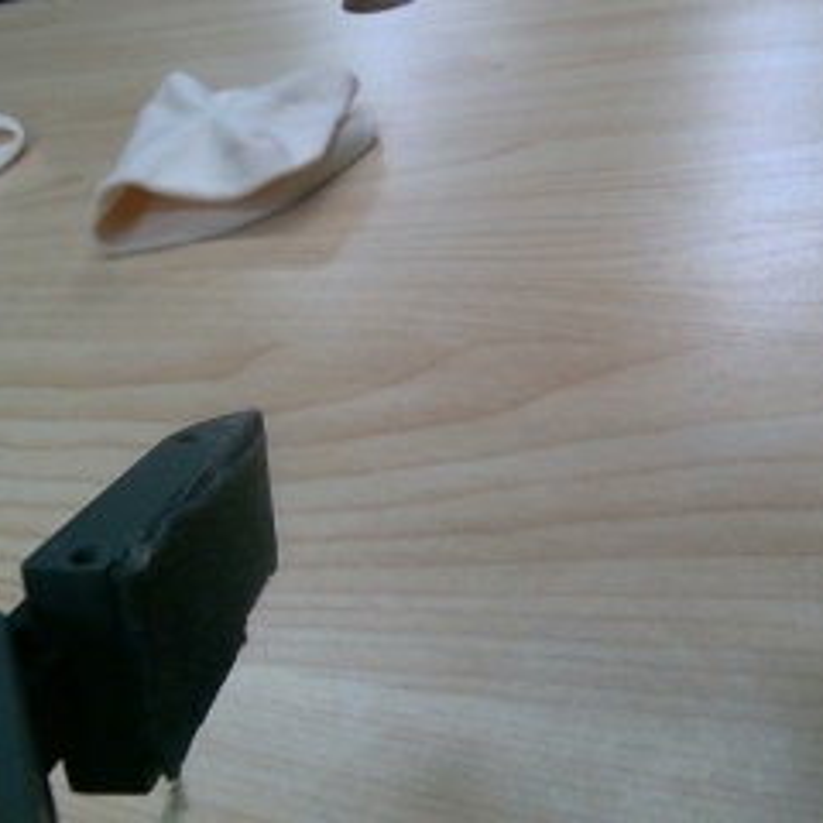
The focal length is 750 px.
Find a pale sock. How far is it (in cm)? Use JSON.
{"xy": [238, 149], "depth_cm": 24.4}
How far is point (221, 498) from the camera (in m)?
0.082
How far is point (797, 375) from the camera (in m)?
0.160
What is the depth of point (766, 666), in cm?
12.0
